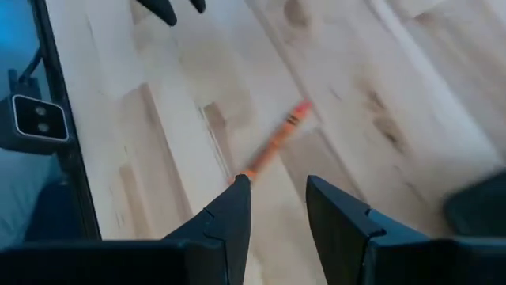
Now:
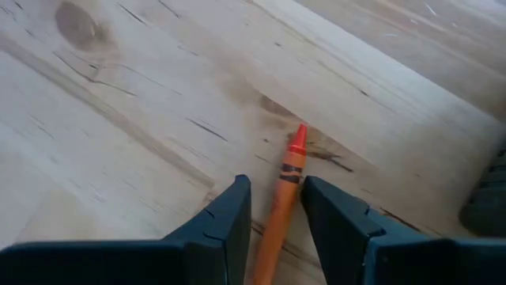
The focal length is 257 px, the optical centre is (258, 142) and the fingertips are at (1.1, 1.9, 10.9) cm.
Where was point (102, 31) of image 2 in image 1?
[305, 20]
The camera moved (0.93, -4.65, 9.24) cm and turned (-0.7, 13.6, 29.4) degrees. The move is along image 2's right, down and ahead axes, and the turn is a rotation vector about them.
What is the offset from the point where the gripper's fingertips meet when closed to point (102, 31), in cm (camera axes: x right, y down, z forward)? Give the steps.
In image 1: (305, 20)
Lens distortion: small
Corrected for the turn = (305, 20) rotated by (0.7, -13.6, -29.4) degrees = (178, 23)
Shift in x = 178 - 102 = 76 px
Pixels from centre = 178 - 258 = -80 px
Depth = (focal length × move right - pixels from centre × move ahead) / shift = (257 × 0.93 - (-80) × 9.24) / 76 = (239.01 - (-739.2)) / 76 = 978.21 / 76 = 12.9 cm
Right of the camera = (x - centre x) × depth / focal length = (102 - 258) × 12.9 / 257 = -7.8 cm
Down from the camera = (y - centre y) × depth / focal length = (31 - 142) × 12.9 / 257 = -5.6 cm
Offset = (right, down, depth) - fingertips = (-7.8, -5.6, 12.9) - (1.1, 1.9, 10.9) = (-8.9, -7.5, 2.0) cm
Between the fingers? no
